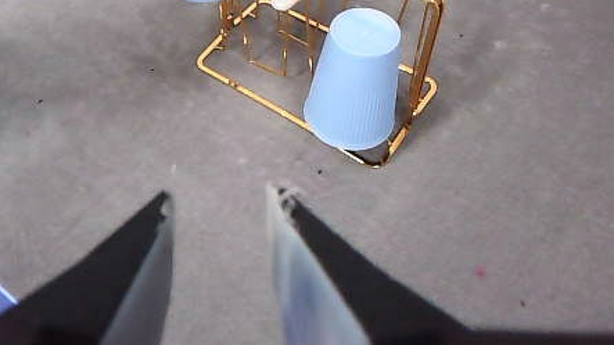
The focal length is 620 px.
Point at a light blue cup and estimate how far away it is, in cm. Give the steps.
Pixel: (351, 101)
Opposite edges: (346, 149), (357, 9)
Apparent span = √((357 − 346)² + (149 − 9)²) = 140 px
Physical span ≈ 12.3 cm
Depth = focal length × physical span ÷ apparent span = 620 × 12.3 ÷ 140 = 54.5 cm
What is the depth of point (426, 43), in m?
0.518
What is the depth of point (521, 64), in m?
0.645
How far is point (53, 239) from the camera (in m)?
0.550
